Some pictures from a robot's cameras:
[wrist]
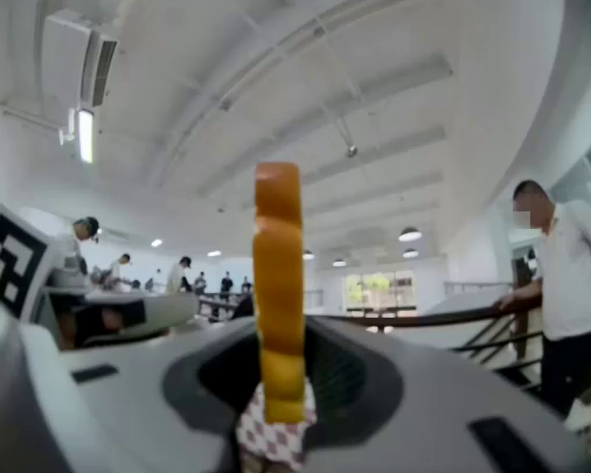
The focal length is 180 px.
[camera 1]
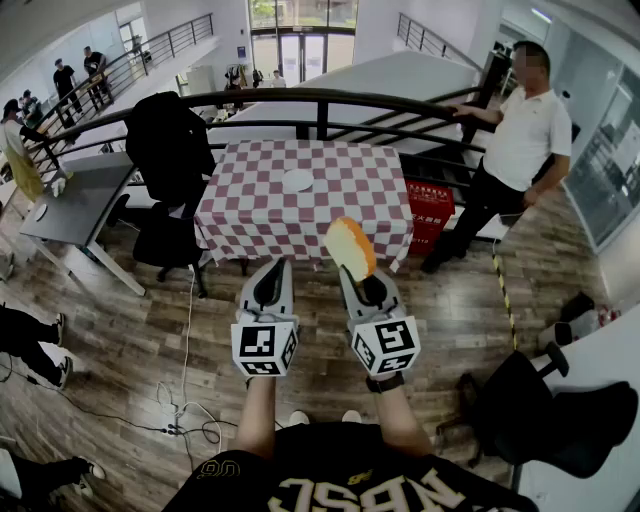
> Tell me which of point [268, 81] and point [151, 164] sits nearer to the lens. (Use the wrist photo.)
Point [268, 81] is nearer the lens.
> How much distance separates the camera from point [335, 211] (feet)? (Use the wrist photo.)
About 18.5 feet.
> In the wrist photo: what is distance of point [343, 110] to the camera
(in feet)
Its depth is about 7.2 feet.
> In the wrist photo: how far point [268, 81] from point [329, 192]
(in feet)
I get 10.9 feet.
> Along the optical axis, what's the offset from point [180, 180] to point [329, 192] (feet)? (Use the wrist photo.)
Point [329, 192] is 3.7 feet farther back.
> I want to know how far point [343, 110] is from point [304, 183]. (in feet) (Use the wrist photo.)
Around 7.2 feet, point to point.
